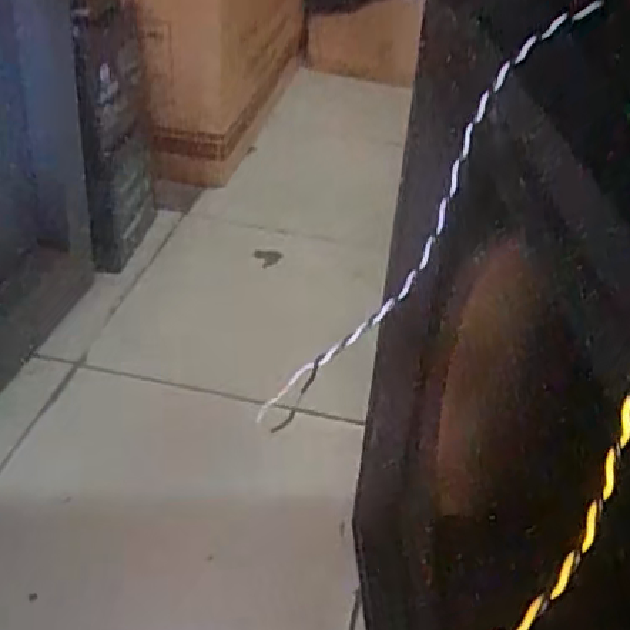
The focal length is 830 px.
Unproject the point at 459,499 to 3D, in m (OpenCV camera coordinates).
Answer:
(0.127, 0.162, 0.723)

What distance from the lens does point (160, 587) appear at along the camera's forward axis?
0.746 m

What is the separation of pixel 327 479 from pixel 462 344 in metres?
0.257

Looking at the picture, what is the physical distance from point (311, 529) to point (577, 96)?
0.491 meters

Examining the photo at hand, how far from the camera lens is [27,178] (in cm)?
105.1

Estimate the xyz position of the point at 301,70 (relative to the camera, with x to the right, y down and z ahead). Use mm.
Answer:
(-21, -387, 1335)

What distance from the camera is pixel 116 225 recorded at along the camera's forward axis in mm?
1053

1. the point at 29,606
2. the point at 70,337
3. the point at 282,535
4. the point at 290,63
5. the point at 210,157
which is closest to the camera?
the point at 29,606

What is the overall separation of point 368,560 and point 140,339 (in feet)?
1.258

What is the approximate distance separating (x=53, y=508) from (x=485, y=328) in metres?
0.444

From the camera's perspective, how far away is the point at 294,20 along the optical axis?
3.714 feet

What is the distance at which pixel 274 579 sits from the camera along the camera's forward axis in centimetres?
74.7

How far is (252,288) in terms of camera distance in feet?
3.772

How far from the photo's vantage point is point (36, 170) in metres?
1.016

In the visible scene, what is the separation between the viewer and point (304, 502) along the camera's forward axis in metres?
0.819

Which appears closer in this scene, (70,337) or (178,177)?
(70,337)

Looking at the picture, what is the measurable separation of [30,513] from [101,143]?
0.392m

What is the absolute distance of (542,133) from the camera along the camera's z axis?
47.2 centimetres

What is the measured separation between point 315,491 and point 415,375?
19.4 cm

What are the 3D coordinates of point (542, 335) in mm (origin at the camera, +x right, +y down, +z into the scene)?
(170, 16, 622)

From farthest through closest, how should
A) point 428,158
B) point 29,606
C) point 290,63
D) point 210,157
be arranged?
point 290,63, point 210,157, point 29,606, point 428,158

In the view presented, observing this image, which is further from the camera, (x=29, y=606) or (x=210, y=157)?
(x=210, y=157)

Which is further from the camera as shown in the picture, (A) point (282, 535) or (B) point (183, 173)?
(B) point (183, 173)
